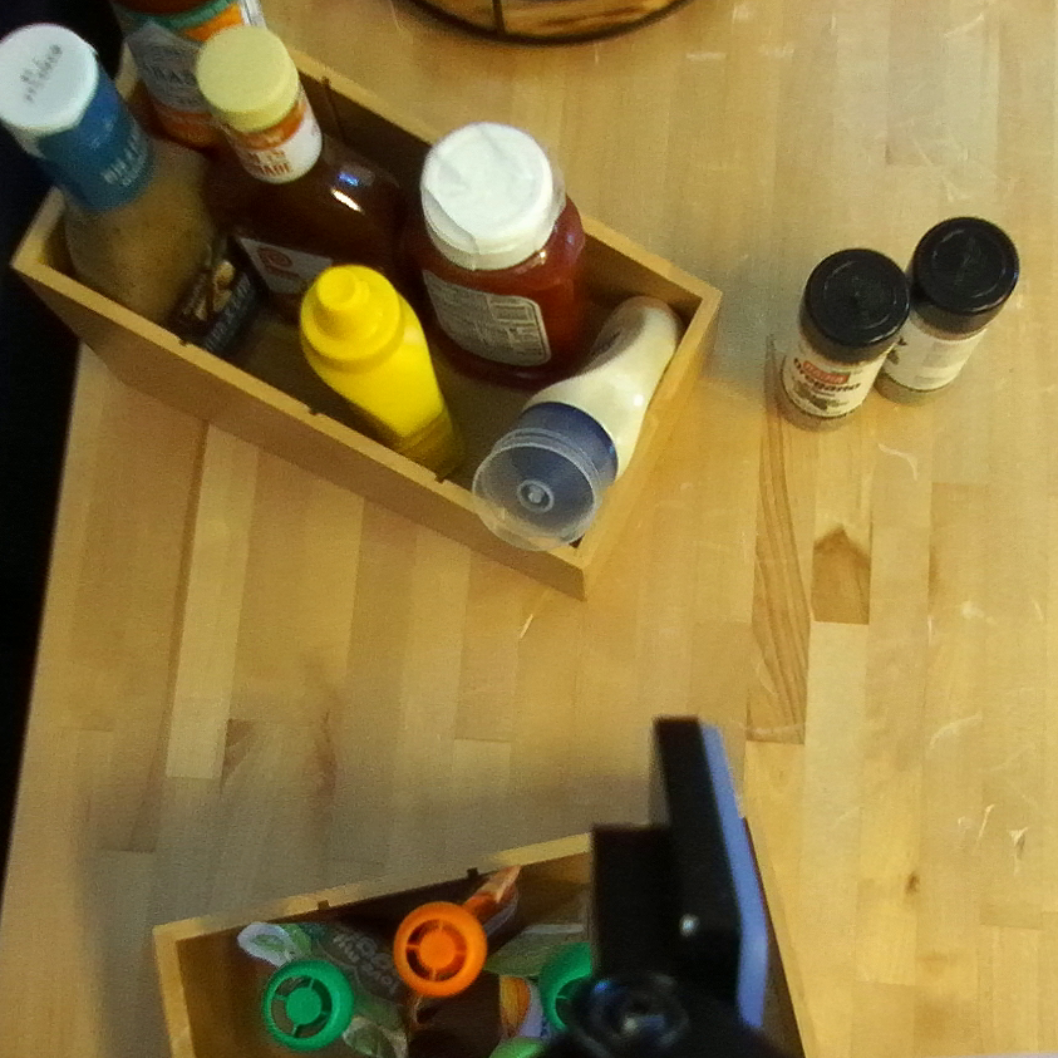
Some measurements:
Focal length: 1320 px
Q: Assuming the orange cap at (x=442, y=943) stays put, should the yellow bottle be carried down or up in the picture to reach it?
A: down
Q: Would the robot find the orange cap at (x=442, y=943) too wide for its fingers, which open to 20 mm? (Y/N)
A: Y
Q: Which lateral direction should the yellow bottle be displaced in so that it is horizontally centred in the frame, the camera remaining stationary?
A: right
